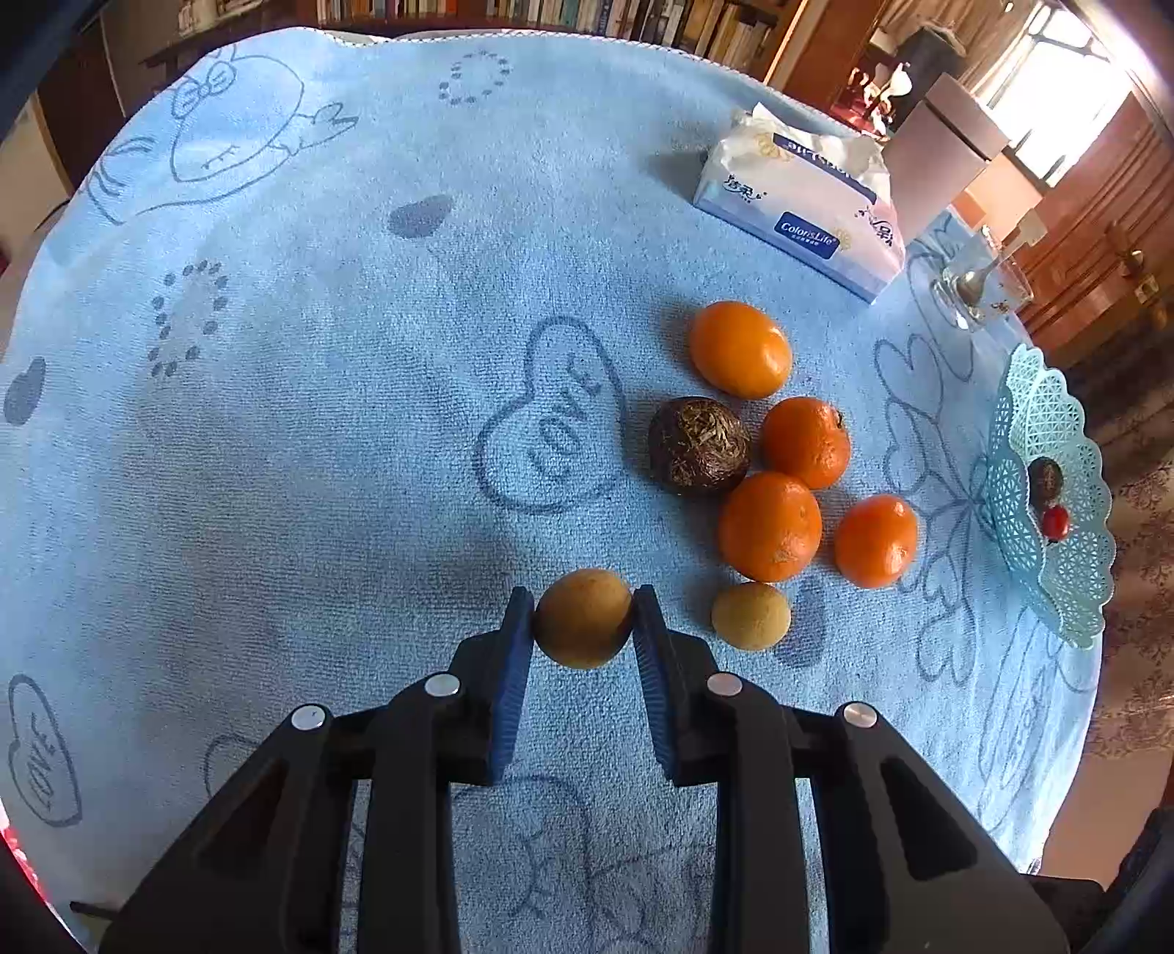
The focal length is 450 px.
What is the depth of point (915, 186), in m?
0.199
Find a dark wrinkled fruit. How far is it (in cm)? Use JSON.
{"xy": [698, 448], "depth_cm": 15.1}
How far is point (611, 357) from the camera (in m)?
0.177
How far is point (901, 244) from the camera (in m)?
0.191
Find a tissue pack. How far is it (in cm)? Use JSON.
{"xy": [808, 194], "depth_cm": 18.3}
